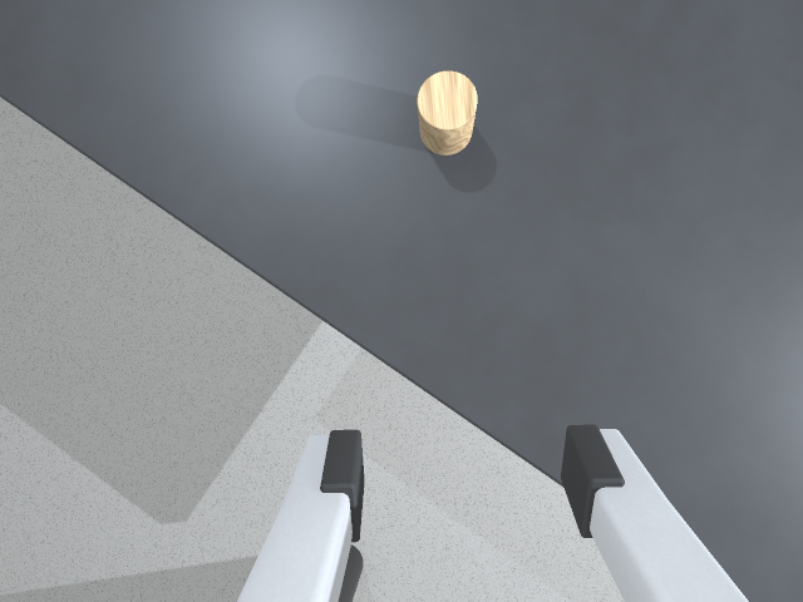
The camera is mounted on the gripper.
- Give the depth of the cylinder located at (447,112) relative to the camera. Report lengths in cm.
- 32.3 centimeters or so.
- Is the spot at (614,151) rightward of where the gripper currently is? Answer yes or no.
- Yes
- How much further along its pointing direction must the tool tip go to reach the level of the spot at (782,183)? Report lengths in cm.
- Around 26.5 centimeters to go.
- Find the gripper displacement, left-right and up-down in the camera view, that aligns it with the spot at (166,142). Report lengths in cm.
- 17.3 centimeters to the left and 0.6 centimeters up, then it's aligned.
- Is the gripper's aim off the cylinder located at (447,112) by no more than 5 centimeters? Answer yes or no.
- Yes
